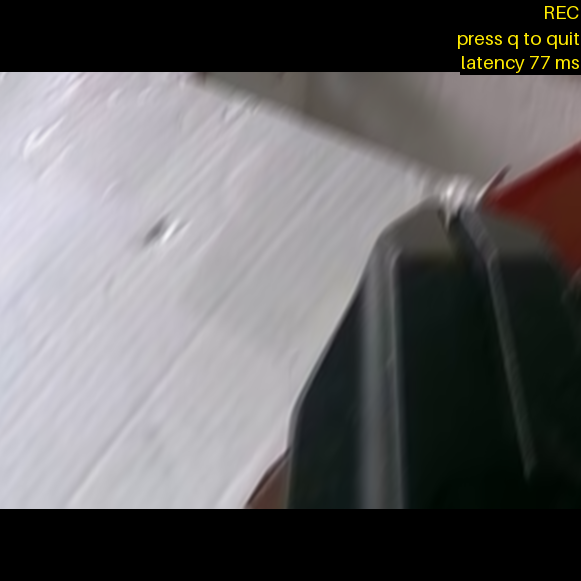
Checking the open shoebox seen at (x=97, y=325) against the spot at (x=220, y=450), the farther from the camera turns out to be the open shoebox seen at (x=97, y=325).
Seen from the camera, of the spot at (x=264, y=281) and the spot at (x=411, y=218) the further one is the spot at (x=264, y=281).
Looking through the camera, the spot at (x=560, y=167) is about 223 mm away.
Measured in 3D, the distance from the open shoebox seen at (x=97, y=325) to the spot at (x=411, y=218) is 122 mm.
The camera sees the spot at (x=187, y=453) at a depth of 169 mm.
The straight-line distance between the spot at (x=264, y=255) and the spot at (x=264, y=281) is 7 mm.
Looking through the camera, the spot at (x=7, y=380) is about 196 mm away.
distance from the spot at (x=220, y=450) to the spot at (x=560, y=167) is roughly 119 mm
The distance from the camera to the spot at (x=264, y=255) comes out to 188 mm.
